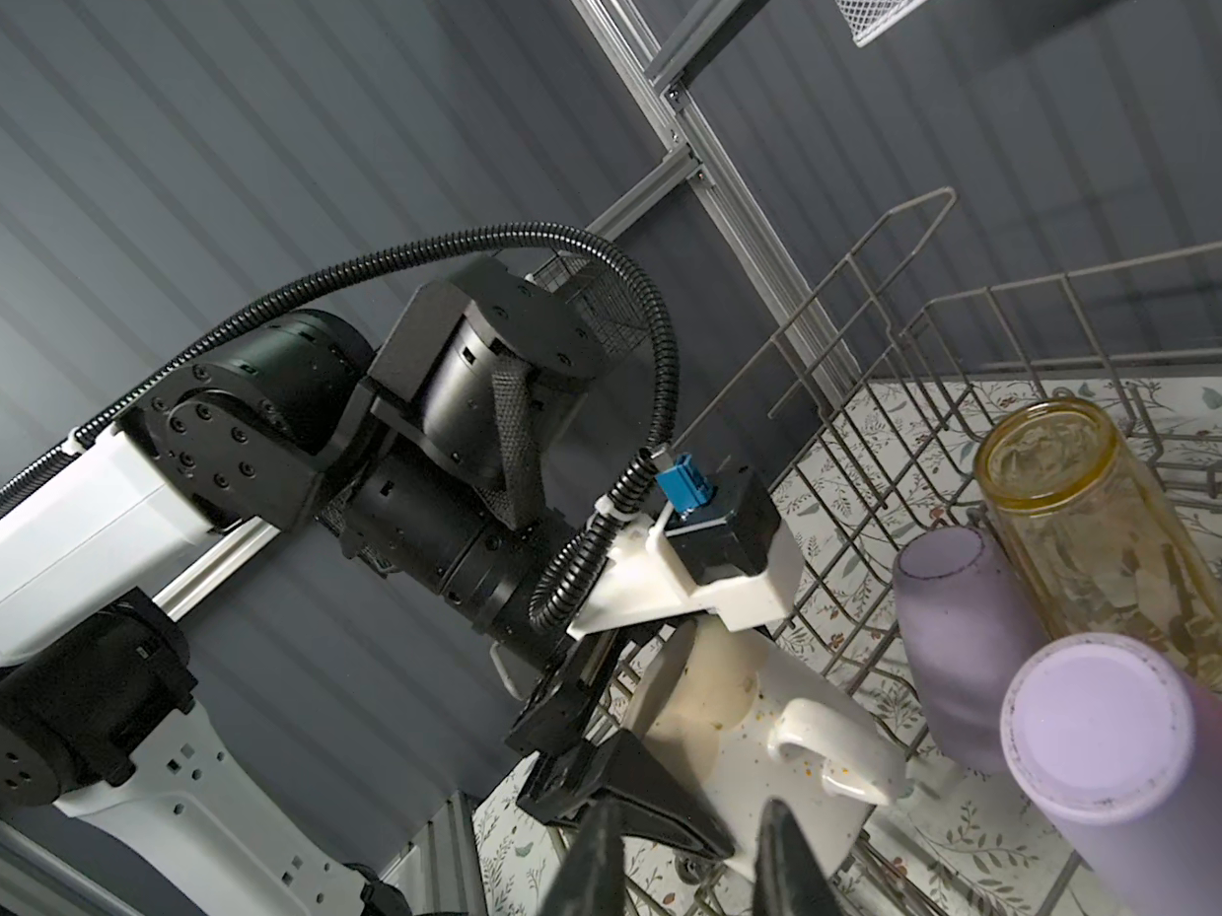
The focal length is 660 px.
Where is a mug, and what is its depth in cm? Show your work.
Position in the image: (753, 731)
Endpoints: (709, 803), (820, 676)
Span in the image = √((820 - 709)² + (803 - 676)²) = 169 px
Real span ≈ 6.6 cm
Depth = focal length · real span / span in the image = 660 · 6.6 / 169 = 25.8 cm
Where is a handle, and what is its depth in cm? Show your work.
Position in the image: (864, 768)
Endpoints: (770, 730), (905, 773)
Span in the image = √((905 - 770)² + (773 - 730)²) = 142 px
Real span ≈ 5.4 cm
Depth = focal length · real span / span in the image = 660 · 5.4 / 142 = 25.1 cm
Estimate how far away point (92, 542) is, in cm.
28.9
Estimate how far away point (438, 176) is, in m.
0.76
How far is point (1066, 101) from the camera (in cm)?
50.9
